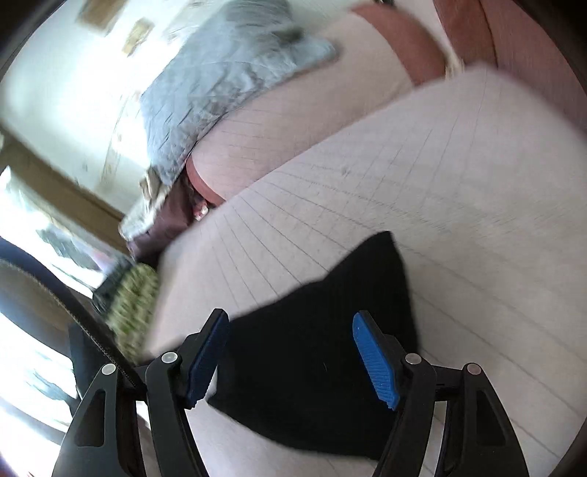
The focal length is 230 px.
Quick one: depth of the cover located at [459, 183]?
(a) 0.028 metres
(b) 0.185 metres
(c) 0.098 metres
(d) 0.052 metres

b

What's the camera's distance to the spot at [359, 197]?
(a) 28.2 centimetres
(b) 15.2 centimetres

a

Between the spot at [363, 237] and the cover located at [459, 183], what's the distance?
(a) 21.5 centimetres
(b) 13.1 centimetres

b

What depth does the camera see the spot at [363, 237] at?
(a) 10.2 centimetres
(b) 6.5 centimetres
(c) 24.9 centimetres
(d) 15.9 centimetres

c

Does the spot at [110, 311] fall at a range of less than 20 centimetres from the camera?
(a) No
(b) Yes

a

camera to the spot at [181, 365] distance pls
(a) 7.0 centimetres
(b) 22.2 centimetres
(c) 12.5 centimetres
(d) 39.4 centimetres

a

